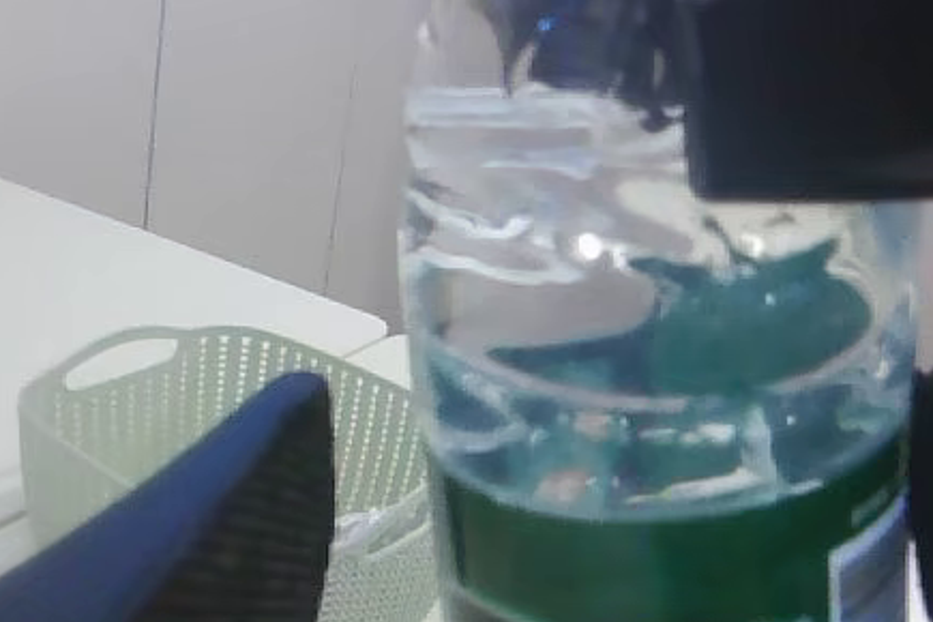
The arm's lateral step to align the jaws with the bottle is 0.5 cm right.
